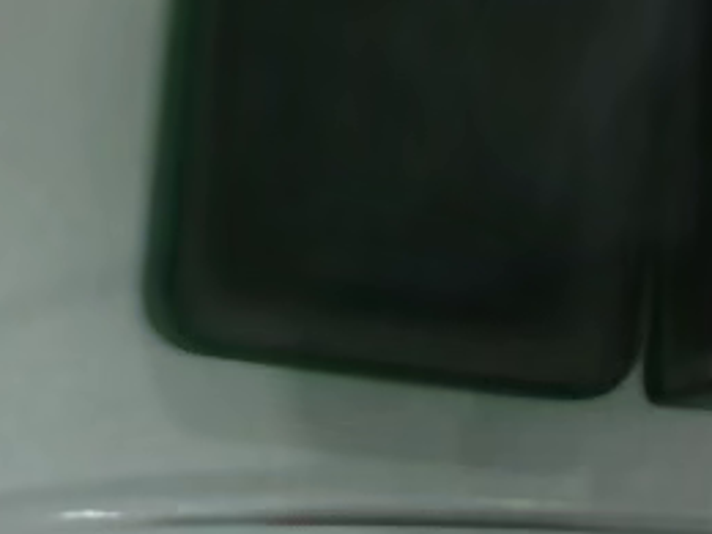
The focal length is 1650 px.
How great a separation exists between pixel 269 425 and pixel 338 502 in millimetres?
15

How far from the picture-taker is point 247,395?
0.756ft

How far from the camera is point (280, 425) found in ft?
0.76

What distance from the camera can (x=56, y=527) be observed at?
8.68 inches

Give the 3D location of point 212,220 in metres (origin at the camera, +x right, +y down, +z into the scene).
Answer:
(-0.019, -0.006, 0.216)

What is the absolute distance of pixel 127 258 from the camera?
0.739 feet

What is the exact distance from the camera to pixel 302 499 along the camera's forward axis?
23.3 cm

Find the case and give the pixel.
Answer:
(570, 15)

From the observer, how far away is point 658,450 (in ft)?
0.83

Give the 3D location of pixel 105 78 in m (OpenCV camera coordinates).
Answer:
(-0.034, -0.026, 0.226)

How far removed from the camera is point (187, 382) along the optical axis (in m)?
0.23

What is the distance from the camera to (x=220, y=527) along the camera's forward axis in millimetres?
228
